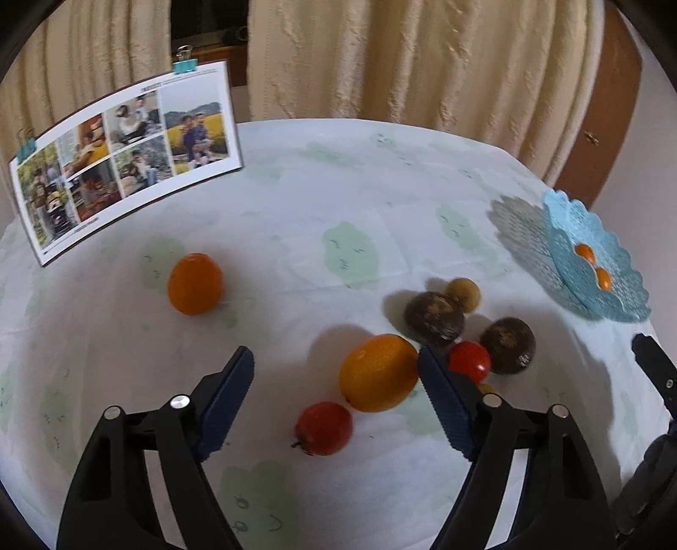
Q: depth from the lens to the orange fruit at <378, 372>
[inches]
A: about 4.3 in
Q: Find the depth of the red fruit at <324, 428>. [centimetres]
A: about 10.1 cm
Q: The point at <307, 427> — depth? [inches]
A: about 4.0 in
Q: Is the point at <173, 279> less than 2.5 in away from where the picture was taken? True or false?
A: false
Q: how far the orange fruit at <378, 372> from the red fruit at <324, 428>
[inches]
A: about 1.4 in
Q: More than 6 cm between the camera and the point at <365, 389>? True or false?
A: true
